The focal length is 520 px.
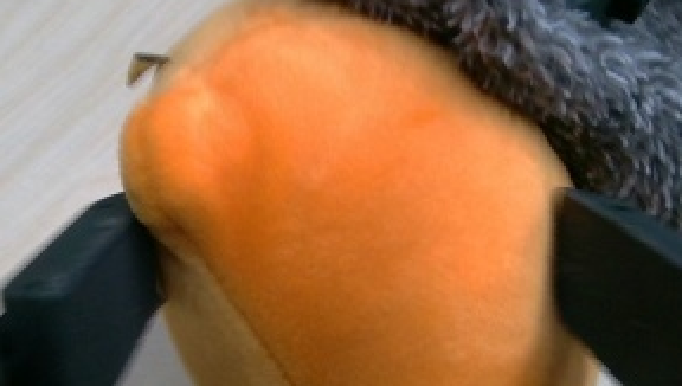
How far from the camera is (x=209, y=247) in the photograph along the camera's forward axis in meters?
0.075

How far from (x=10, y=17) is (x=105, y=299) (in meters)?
0.279

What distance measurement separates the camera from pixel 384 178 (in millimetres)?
76

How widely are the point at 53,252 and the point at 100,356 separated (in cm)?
1.5

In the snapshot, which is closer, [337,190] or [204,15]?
[337,190]

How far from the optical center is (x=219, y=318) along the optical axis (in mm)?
80

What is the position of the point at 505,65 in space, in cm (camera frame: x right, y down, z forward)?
(2.8, -2.2, 9.0)

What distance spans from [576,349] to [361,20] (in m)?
0.068

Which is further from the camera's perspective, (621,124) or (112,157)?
(112,157)

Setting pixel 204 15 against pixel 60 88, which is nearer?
pixel 60 88

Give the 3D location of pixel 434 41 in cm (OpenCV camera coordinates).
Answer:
(1.7, -2.8, 9.5)

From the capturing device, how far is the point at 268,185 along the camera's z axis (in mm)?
75

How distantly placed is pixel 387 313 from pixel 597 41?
2.45 inches

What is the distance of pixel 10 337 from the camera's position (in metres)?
0.059

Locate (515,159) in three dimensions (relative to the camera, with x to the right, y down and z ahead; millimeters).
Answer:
(31, -6, 93)

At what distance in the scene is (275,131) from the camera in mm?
76

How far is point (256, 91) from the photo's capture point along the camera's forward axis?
7.8 centimetres

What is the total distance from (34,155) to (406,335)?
20.1 cm

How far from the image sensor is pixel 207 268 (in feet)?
0.252

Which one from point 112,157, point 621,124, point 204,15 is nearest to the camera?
point 621,124

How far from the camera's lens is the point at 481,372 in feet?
0.259

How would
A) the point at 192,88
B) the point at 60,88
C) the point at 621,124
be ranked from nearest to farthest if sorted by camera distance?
the point at 192,88 < the point at 621,124 < the point at 60,88
